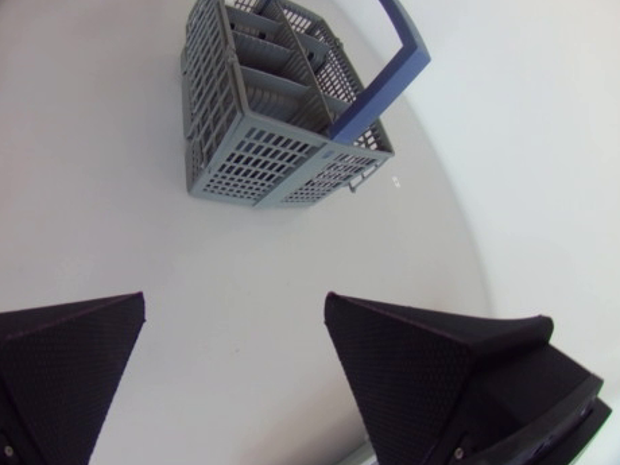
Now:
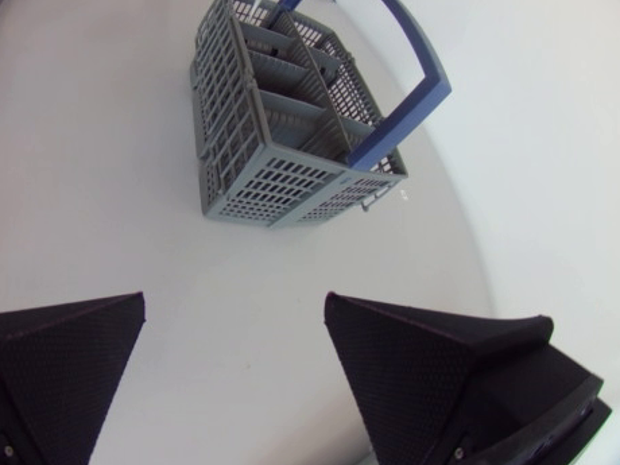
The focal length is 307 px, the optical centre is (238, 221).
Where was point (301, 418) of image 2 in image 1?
[290, 404]
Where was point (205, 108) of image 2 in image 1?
[192, 89]
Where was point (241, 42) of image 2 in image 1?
[226, 23]
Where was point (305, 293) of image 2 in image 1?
[294, 278]
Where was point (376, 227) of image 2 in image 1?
[365, 210]
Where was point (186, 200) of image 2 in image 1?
[172, 181]
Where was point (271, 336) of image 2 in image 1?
[258, 318]
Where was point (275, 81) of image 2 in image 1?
[261, 62]
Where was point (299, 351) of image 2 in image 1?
[288, 334]
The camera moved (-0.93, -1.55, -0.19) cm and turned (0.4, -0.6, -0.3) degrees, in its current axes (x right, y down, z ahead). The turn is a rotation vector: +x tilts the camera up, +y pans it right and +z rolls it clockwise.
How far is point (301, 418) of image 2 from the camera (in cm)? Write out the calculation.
Match in image 1: (290, 404)
Lens distortion: too large to triangulate
Estimated depth ≈ 23.4 cm
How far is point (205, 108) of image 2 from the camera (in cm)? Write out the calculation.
Match in image 1: (192, 89)
Lens distortion: too large to triangulate
Estimated depth ≈ 26.3 cm
